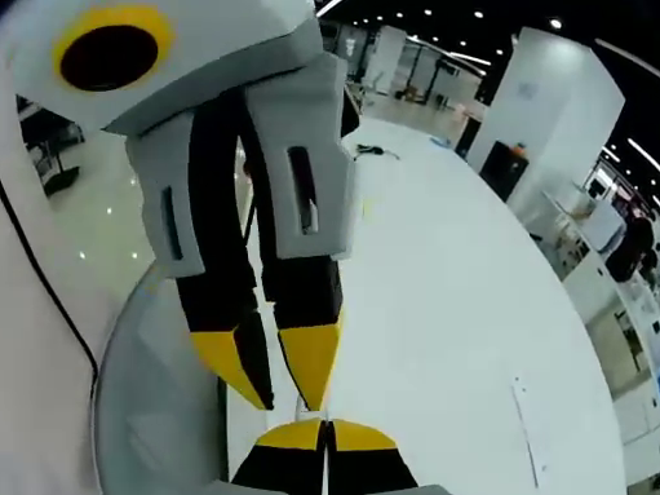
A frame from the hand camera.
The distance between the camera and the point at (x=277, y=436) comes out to 8 cm.
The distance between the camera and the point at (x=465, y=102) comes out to 494 cm.
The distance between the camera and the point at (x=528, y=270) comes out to 80 cm.
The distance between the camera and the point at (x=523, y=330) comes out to 58 cm.
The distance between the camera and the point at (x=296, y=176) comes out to 8 cm.
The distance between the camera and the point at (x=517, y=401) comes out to 42 cm.
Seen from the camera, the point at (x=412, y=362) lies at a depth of 45 cm.
